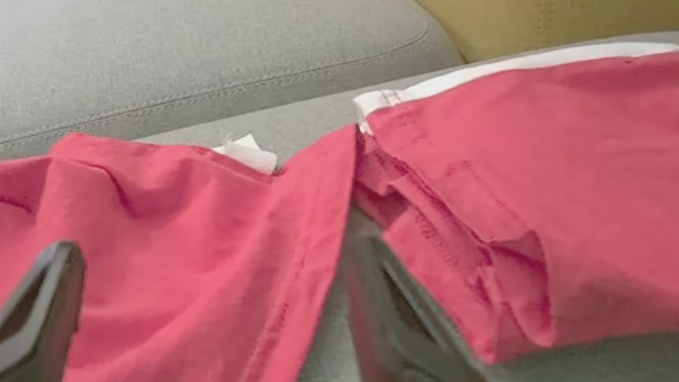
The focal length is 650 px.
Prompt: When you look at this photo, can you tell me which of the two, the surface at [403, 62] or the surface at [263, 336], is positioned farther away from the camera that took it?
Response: surface at [403, 62]

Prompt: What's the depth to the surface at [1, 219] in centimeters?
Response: 24.4

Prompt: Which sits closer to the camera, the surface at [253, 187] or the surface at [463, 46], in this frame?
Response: surface at [253, 187]

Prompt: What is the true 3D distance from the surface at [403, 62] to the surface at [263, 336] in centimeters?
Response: 42.1

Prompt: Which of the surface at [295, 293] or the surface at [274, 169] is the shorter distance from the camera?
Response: surface at [295, 293]

